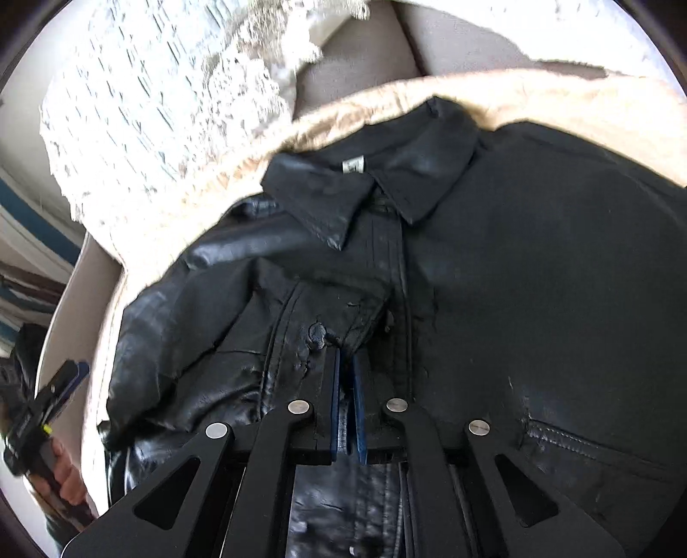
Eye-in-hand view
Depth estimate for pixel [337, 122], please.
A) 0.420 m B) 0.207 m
B
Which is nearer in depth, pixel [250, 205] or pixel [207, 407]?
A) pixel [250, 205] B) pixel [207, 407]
B
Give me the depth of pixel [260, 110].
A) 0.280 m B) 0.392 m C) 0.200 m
C
